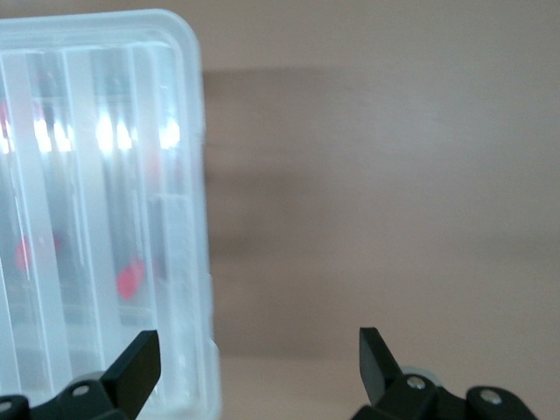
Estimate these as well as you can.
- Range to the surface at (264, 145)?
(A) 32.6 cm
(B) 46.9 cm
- B
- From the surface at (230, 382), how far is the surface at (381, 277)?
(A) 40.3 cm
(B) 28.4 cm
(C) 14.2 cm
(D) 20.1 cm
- B
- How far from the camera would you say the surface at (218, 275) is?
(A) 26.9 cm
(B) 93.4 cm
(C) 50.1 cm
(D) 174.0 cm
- C
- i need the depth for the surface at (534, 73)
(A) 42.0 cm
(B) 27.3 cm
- A
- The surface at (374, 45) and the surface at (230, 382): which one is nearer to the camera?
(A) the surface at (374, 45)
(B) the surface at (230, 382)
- A
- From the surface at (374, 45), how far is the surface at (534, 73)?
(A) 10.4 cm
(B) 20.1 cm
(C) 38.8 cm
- B
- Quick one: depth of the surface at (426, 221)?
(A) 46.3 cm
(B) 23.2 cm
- A
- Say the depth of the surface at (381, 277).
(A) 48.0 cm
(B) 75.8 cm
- A
